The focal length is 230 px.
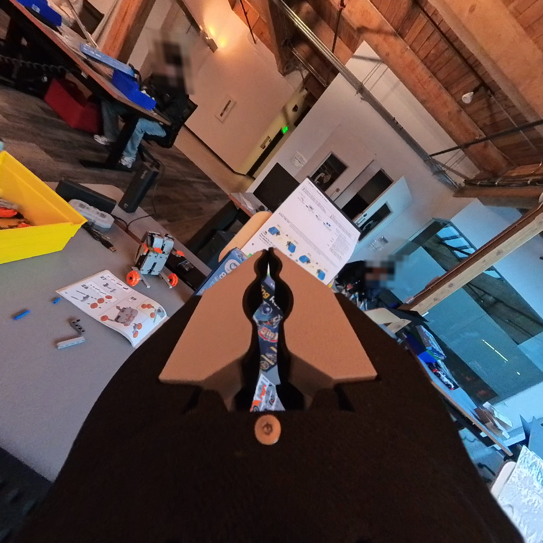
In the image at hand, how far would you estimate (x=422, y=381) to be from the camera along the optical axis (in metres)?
0.064

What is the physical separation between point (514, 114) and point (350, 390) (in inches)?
173.83

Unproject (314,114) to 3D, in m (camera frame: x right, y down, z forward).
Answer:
(0.778, -2.875, 4.162)

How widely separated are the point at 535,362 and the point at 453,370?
141.0cm

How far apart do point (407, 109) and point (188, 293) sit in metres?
4.955

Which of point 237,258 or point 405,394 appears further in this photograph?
point 237,258

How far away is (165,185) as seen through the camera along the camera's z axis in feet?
9.897

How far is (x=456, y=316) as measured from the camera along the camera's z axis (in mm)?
4367

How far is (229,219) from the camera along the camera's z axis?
1945mm

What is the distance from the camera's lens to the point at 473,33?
212.2 centimetres

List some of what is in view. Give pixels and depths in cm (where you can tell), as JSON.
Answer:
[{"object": "kit box", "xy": [223, 273]}, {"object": "bin", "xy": [32, 205], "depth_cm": 49.6}, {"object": "booklet", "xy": [111, 305], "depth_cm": 50.3}, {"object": "grey beam", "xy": [70, 342], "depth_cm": 39.9}]

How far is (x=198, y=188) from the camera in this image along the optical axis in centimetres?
381.5

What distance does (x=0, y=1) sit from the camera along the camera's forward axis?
169.3cm

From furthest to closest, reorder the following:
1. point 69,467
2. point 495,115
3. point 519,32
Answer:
point 495,115, point 519,32, point 69,467

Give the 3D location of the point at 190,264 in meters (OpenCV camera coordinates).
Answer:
(-0.289, -0.026, 0.813)

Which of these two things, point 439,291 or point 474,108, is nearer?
point 439,291

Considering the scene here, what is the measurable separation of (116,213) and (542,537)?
192.3 centimetres

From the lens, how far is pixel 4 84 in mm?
2075
